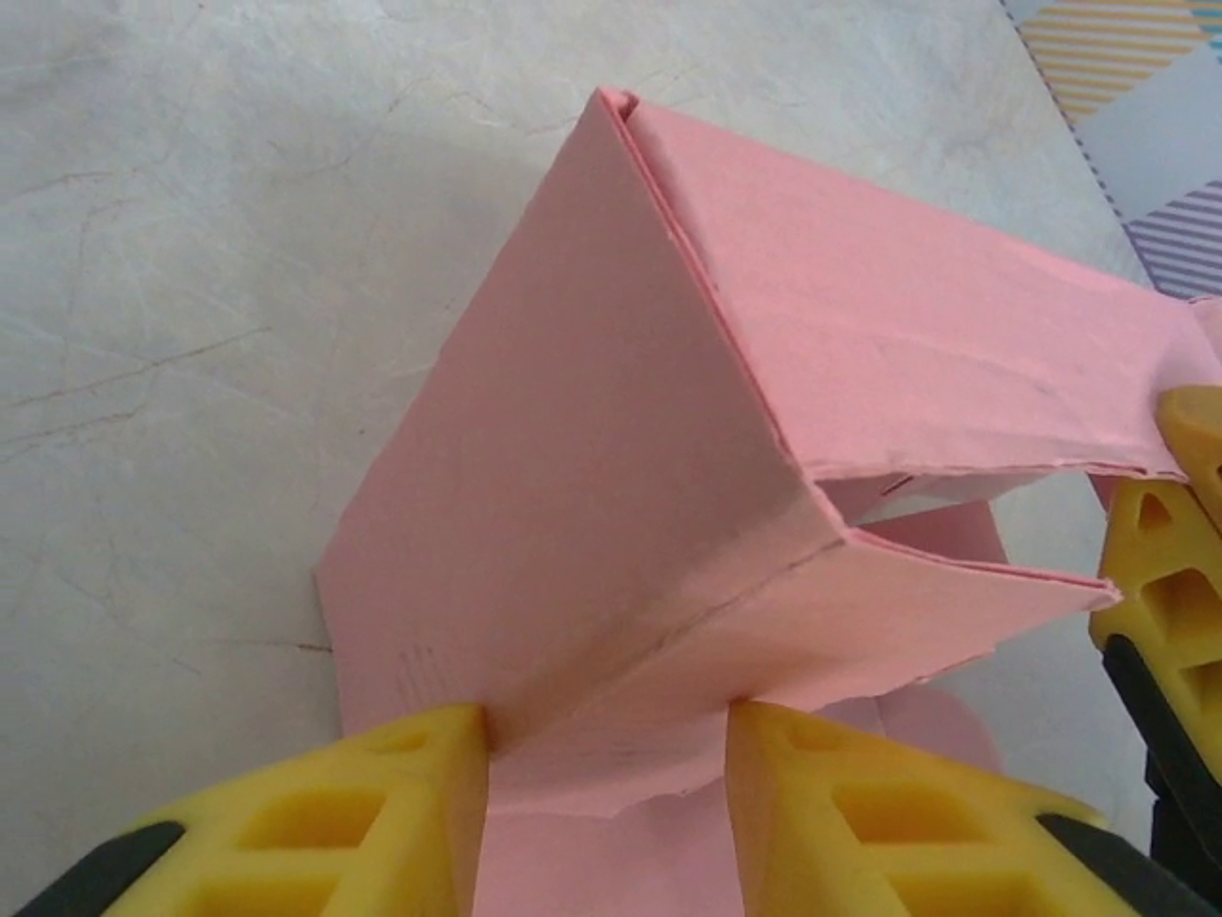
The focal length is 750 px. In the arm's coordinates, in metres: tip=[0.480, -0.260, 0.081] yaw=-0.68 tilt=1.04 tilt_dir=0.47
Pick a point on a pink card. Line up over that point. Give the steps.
Pink card: pixel (722, 344)
Where the gripper would land: (606, 744)
Offset right in the picture ≈ -0.022 m, after correcting for the viewing angle (in raw pixels, the point is right of the landing spot)
Offset up in the picture ≈ 0.024 m
Picture right, in the arm's axes = (cos(yaw), sin(yaw)) = (cos(-0.68), sin(-0.68)) = (0.778, -0.629)
Picture up, in the arm's axes = (-sin(yaw), cos(yaw)) = (0.629, 0.778)
Move = offset right × picture right + offset up × picture up = -0.022 × (0.778, -0.629) + 0.024 × (0.629, 0.778) = (-0.002, 0.033) m
Goal = tip + move = (0.480, -0.260) + (-0.002, 0.033) = (0.478, -0.227) m
Distance to move = √((-0.002)² + 0.033²) = 0.033 m
Lined up already (within 0.02 m)? 0.033 ≥ 0.02, so no
